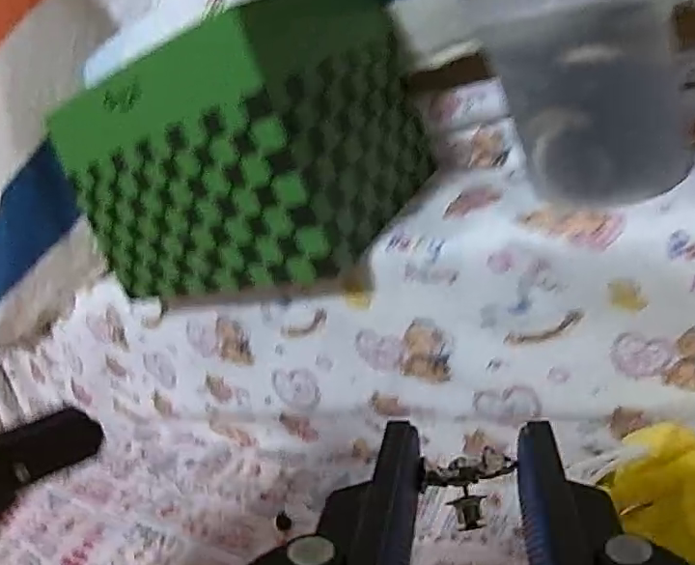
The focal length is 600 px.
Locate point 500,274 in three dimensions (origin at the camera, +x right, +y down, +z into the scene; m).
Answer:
(0.067, -0.003, 0.255)

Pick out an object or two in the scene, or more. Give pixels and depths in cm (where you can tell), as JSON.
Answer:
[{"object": "hanging drop", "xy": [468, 502]}, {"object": "tiny dark bead", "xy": [282, 519], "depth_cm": 33.8}]

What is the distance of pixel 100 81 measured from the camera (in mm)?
279

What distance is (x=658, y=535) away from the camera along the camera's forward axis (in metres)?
0.21

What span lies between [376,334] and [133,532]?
235 mm

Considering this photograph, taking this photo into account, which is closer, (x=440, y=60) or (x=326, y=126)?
(x=326, y=126)

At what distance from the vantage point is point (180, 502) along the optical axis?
0.39m

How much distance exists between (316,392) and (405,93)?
0.19 meters

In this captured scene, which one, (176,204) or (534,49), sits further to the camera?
(176,204)

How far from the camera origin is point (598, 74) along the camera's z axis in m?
0.21

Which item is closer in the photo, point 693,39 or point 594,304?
point 594,304

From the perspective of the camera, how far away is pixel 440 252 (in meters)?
0.27

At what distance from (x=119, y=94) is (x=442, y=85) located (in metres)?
0.19

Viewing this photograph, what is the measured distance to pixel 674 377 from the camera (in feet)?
0.78

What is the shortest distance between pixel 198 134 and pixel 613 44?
0.19 meters

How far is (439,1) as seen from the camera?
30.6 cm

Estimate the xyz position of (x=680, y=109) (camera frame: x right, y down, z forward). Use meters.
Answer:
(0.142, -0.077, 0.221)

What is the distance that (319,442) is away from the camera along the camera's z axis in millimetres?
389
